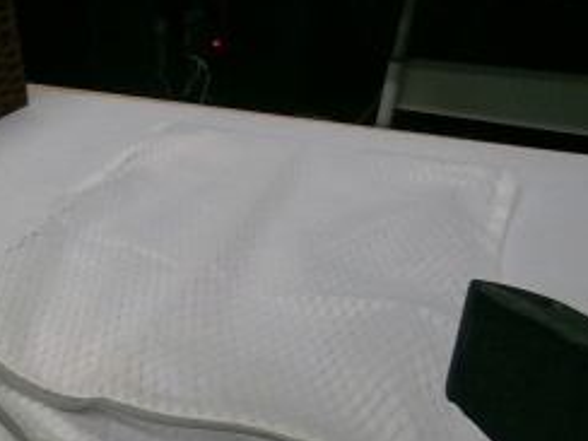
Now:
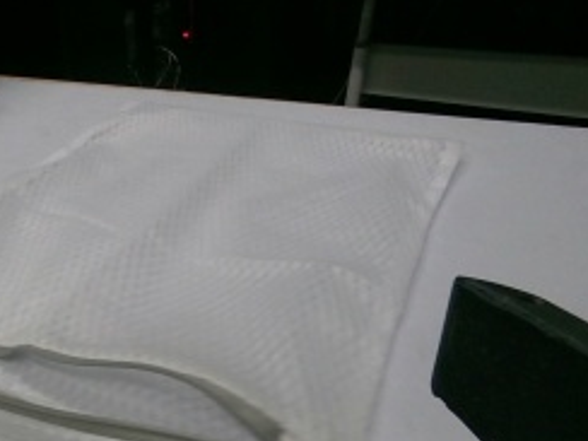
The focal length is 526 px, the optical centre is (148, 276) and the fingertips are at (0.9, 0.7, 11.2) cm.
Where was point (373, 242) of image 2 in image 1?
[451, 279]
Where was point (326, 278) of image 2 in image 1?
[414, 320]
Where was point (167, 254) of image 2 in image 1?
[232, 290]
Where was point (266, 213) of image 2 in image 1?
[323, 245]
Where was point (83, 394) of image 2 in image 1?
out of view
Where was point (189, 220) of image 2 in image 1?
[245, 252]
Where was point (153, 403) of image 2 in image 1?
out of view
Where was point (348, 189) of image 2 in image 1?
[405, 220]
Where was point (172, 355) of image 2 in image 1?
[271, 413]
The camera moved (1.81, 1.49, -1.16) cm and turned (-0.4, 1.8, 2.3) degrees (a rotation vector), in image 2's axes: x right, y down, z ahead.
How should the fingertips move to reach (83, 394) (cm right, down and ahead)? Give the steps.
In image 1: out of view, so can't triangulate
Depth by eye: about 21.7 cm
Right of the camera = (x - centre x) * depth / focal length = (83 - 148) * 21.7 / 526 = -2.7 cm
Down from the camera = (y - centre y) * depth / focal length = (394 - 276) * 21.7 / 526 = 4.9 cm
Offset = (right, down, depth) - fingertips = (-2.7, 4.9, 21.7) - (0.9, 0.7, 11.2) = (-3.6, 4.2, 10.5) cm
Between the fingers? no
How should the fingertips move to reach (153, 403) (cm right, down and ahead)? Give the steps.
In image 1: out of view, so can't triangulate
Depth by eye: about 21.0 cm
Right of the camera = (x - centre x) * depth / focal length = (153 - 148) * 21.0 / 526 = 0.2 cm
Down from the camera = (y - centre y) * depth / focal length = (403 - 276) * 21.0 / 526 = 5.1 cm
Offset = (right, down, depth) - fingertips = (0.2, 5.1, 21.0) - (0.9, 0.7, 11.2) = (-0.7, 4.4, 9.8) cm
Between the fingers? no
